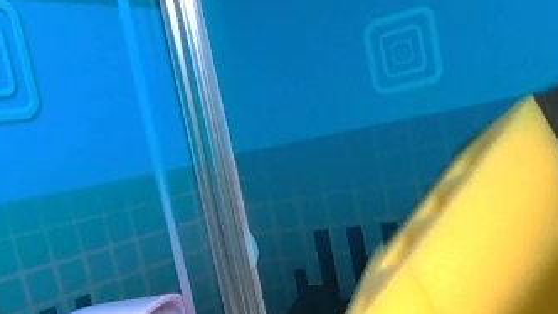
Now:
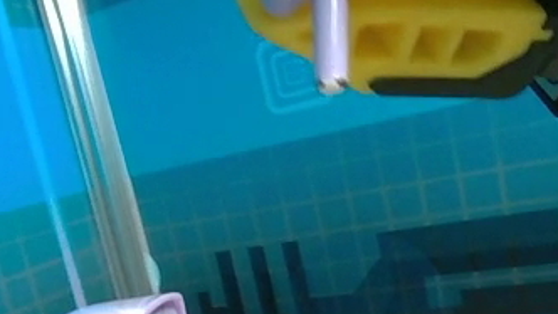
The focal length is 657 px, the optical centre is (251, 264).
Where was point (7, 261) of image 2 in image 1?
[116, 227]
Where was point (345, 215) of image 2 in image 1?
hidden
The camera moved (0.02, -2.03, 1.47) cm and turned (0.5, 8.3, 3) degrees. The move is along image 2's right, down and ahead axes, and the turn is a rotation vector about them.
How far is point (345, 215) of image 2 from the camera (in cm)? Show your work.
Same point in image 1: hidden, so can't triangulate
Depth ≈ 68.3 cm
